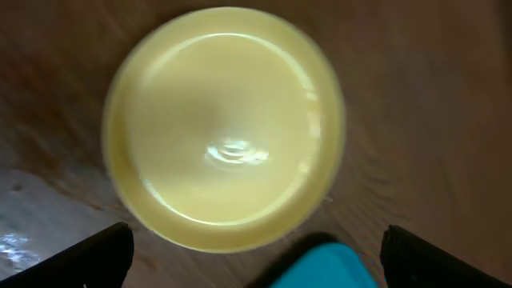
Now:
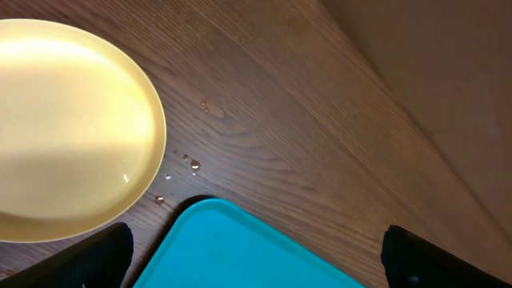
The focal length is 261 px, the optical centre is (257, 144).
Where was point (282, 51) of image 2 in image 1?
[453, 103]
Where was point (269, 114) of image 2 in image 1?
[414, 167]
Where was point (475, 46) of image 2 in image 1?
out of view
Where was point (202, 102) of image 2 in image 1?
[363, 137]
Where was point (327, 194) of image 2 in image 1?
hidden
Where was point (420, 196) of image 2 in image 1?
out of view
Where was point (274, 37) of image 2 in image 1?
[453, 85]
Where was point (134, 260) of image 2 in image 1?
[245, 278]
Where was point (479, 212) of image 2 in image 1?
out of view
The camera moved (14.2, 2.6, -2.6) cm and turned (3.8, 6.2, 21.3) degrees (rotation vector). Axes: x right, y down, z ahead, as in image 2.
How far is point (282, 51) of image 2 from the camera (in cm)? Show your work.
Match in image 1: (453, 103)
Lens distortion: small
Corrected for the turn = (453, 103) rotated by (-3.8, -6.2, -21.3) degrees = (388, 65)
Disparity in x = 388 - 282 = 106 px
Pixels from centre = 388 - 257 = 131 px
Depth = (focal length * move right - pixels from centre * move ahead) / disparity = (261 * 14.2 - 131 * (-2.6)) / 106 = (3706.2 - (-340.6)) / 106 = 4046.8 / 106 = 38.2 cm
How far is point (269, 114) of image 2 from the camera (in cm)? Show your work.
Match in image 1: (414, 167)
Lens distortion: small
Corrected for the turn = (414, 167) rotated by (-3.8, -6.2, -21.3) degrees = (379, 132)
Disparity in x = 379 - 269 = 110 px
Pixels from centre = 379 - 257 = 122 px
Depth = (focal length * move right - pixels from centre * move ahead) / disparity = (261 * 14.2 - 122 * (-2.6)) / 110 = (3706.2 - (-317.2)) / 110 = 4023.4 / 110 = 36.6 cm
